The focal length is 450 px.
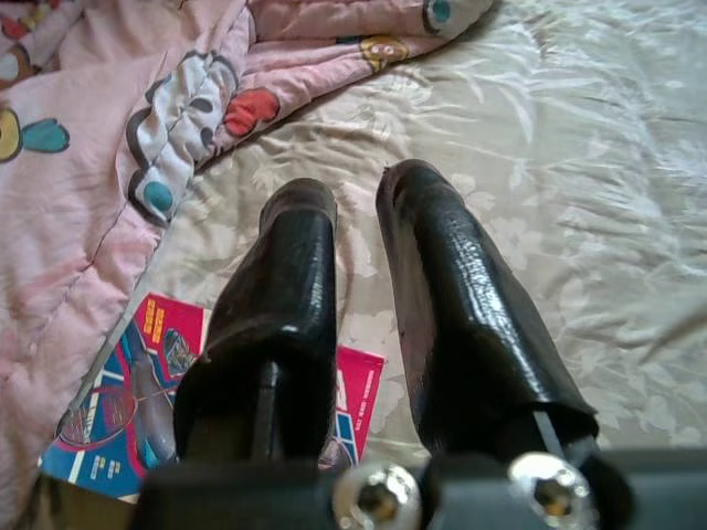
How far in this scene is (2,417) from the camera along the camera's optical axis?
0.989ft

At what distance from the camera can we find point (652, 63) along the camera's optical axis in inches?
24.74

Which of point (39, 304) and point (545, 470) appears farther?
point (39, 304)

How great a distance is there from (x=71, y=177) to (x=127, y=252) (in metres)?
0.09

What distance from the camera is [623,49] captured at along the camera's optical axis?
64.7cm

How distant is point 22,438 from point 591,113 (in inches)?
26.73

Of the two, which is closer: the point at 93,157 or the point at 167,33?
the point at 93,157

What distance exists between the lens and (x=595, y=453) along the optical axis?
63 millimetres

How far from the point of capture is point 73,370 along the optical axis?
0.33 meters

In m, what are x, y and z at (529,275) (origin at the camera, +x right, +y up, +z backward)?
(0.176, -0.015, -0.421)

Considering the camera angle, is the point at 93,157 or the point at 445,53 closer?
the point at 93,157

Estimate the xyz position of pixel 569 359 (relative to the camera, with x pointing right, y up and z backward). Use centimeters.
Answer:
(19.2, -8.6, -37.6)

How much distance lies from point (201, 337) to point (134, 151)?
0.631ft

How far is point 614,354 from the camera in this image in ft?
1.25

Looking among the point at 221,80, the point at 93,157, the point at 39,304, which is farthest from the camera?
the point at 221,80

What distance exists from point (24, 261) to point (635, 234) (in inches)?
22.62

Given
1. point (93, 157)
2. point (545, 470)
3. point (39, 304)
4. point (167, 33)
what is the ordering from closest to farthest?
point (545, 470) → point (39, 304) → point (93, 157) → point (167, 33)

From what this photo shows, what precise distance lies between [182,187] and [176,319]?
14.3 cm

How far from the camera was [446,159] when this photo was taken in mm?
502

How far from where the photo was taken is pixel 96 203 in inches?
15.51

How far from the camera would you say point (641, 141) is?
1.762 feet

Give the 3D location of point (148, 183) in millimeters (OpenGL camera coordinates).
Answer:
(-191, 73, -415)

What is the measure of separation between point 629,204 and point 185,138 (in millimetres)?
483
